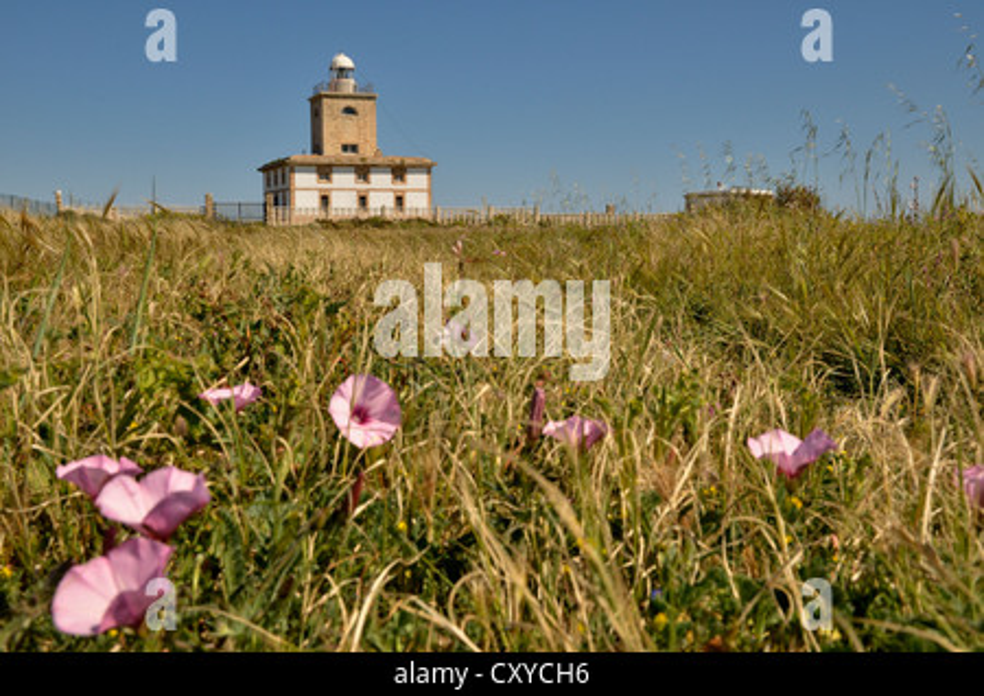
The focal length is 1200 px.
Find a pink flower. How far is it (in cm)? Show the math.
Location: (110, 587)
Endpoints: (55, 627), (169, 548)
Size in pixels = sqrt((169 - 55)^2 + (627 - 548)^2) = 139 px
Real size: about 4.2 cm
Distance = focal length * real size / size in pixels = 1200 * 4.2 / 139 = 36.3 cm
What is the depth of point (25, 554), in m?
0.370
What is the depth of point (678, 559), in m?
0.369
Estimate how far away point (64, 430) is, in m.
0.374
